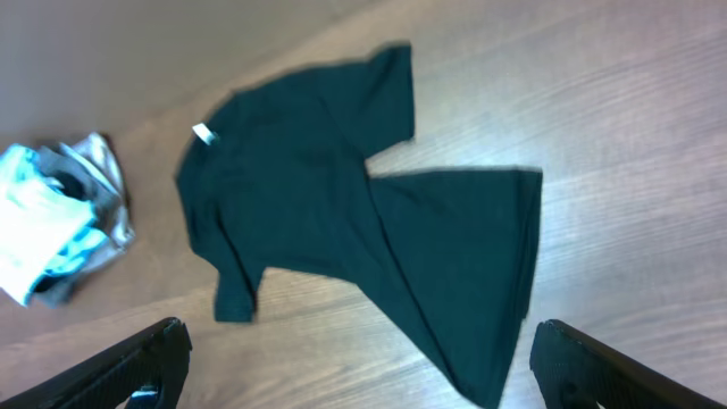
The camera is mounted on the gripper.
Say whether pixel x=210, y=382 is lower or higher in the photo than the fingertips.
lower
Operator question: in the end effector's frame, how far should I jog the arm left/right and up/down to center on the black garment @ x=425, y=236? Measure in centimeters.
8.6 centimeters to the right; 17.8 centimeters down
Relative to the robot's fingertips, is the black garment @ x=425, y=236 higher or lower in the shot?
higher
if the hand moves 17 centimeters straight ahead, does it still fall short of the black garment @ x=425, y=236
yes
